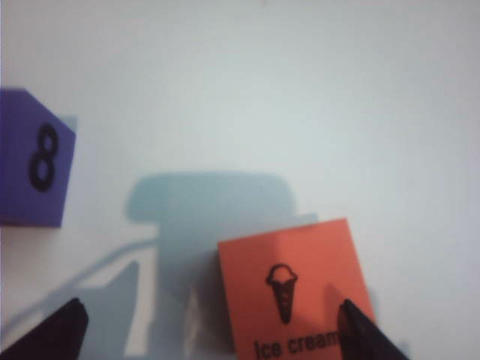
(1) Relative to the hand, does the purple block fall on the left or right? Answer in JSON.
Solution: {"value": "left"}
(2) In the camera on the hand, the purple block is how much up or down from the gripper center line, in millimeters? Answer in JSON. Count down as positive.
Solution: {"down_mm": -18}
(3) gripper pushed 170 mm where it points... still short of the purple block? Answer in JSON.
Solution: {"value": false}
